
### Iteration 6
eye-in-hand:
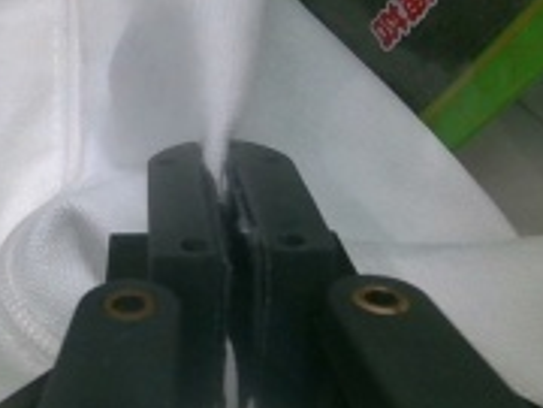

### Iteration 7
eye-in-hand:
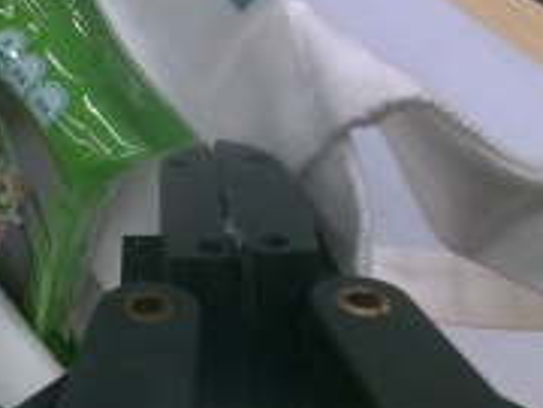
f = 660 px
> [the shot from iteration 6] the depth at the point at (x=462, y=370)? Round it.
The point at (x=462, y=370) sits about 7 cm away.
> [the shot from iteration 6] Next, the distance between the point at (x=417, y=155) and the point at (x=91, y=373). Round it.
About 11 cm.
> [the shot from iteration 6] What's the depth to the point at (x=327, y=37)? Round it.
Estimated at 18 cm.
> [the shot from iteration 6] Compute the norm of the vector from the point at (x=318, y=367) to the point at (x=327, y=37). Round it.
~12 cm
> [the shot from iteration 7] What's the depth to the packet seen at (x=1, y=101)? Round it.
I'd estimate 15 cm.
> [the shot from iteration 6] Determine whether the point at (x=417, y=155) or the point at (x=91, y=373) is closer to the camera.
The point at (x=91, y=373).
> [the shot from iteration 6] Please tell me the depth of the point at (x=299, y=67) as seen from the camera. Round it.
Estimated at 18 cm.
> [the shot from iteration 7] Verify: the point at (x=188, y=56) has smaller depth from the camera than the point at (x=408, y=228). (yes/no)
Yes.
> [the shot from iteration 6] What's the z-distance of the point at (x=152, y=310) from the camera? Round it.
I'd estimate 7 cm.
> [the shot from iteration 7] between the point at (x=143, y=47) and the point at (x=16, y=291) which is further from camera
The point at (x=16, y=291), it's more distant.
